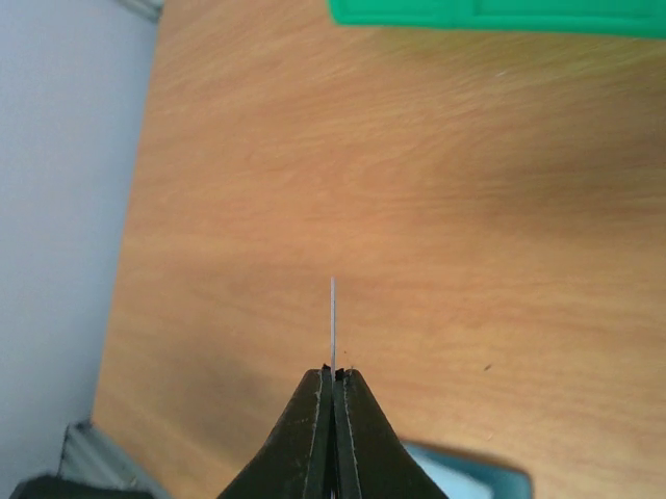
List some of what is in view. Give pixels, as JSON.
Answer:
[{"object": "card", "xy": [333, 318]}]

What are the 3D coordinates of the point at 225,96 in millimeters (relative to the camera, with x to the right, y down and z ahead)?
(-126, -181, 490)

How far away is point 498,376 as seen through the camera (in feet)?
0.77

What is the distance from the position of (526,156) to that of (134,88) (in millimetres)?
694

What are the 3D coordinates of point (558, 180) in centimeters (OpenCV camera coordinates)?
(12.9, -3.7, 22.9)

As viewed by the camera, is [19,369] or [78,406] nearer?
[19,369]

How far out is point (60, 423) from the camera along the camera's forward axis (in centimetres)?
64.9

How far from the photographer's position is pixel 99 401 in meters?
0.60

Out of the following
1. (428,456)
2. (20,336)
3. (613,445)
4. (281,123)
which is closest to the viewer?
(613,445)

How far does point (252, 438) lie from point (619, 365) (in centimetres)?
29.3

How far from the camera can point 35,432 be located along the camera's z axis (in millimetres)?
625

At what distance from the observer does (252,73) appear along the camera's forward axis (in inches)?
18.07

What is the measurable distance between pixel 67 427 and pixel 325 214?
0.61 meters

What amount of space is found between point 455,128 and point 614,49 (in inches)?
3.70

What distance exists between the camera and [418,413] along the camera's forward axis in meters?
0.26

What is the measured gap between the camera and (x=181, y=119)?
0.56m

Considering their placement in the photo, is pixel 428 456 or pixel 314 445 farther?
pixel 428 456

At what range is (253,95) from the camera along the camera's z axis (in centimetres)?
45.0
